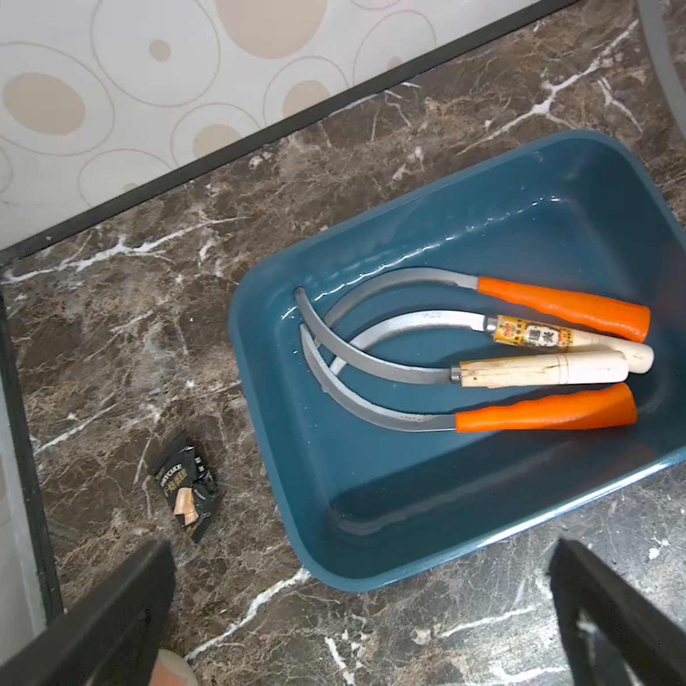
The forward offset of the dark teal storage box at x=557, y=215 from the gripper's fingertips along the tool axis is 315 mm.
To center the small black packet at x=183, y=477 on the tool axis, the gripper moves 159 mm to the left and 165 mm down.
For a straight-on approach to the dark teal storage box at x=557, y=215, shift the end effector 185 mm to the right and 23 mm up.
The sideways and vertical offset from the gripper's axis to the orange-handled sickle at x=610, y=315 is 212 mm to the right and 42 mm down.
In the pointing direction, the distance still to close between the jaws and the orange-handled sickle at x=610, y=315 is 242 mm.
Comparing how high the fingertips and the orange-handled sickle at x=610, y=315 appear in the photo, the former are lower.
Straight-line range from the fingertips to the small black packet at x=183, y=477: 298 mm.
